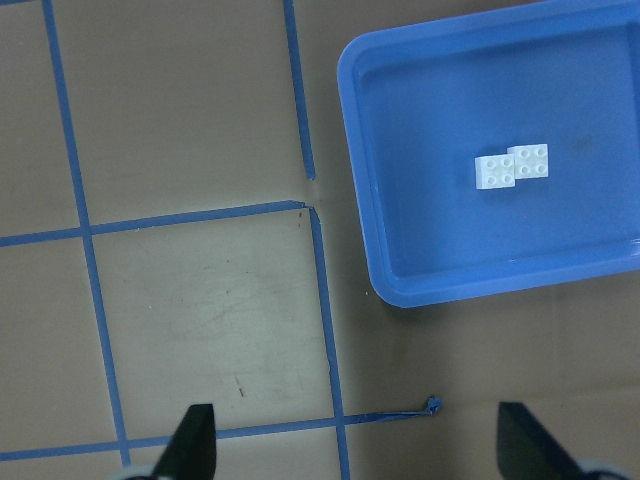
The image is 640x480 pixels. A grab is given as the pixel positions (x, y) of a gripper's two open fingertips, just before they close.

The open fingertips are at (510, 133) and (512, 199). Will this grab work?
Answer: Yes

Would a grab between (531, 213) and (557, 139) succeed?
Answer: No

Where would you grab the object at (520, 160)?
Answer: [[505, 137], [509, 196]]

